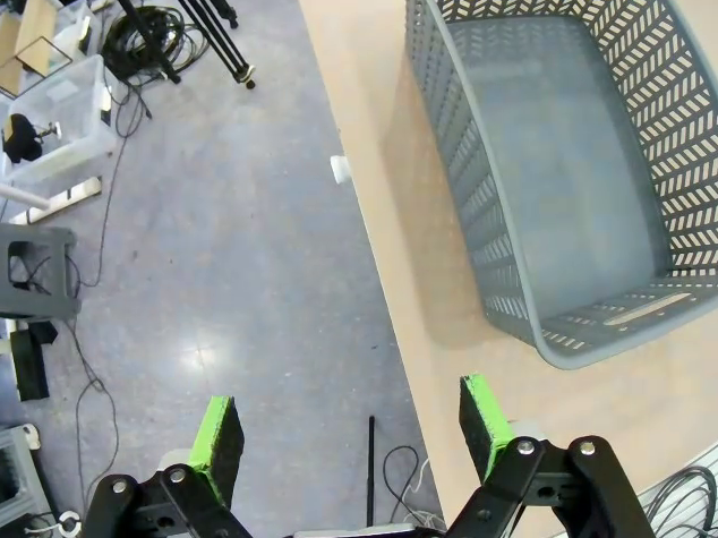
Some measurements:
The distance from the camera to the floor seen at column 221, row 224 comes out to 123.2 cm.
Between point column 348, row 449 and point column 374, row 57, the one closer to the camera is point column 374, row 57.
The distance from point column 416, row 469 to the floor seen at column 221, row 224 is 97.6 cm.
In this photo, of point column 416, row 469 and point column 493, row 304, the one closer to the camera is point column 493, row 304.
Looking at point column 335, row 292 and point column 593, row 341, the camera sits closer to point column 593, row 341.
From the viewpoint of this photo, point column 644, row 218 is 31.4 cm away.
